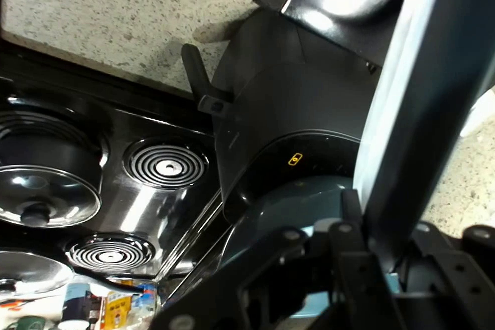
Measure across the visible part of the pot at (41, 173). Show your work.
Real span ~ 15.8 cm
Edges: (38, 226), (41, 136)
Span in the image = sqrt((41 - 38)**2 + (226 - 136)**2) = 90 px
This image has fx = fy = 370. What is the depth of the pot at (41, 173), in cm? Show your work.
Depth = focal length * real span / span in the image = 370 * 15.8 / 90 = 65.0 cm
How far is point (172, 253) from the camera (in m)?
1.133
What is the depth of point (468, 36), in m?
0.079
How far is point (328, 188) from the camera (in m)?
0.427
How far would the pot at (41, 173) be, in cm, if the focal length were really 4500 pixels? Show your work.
Depth = focal length * real span / span in the image = 4500 * 15.8 / 90 = 790.0 cm
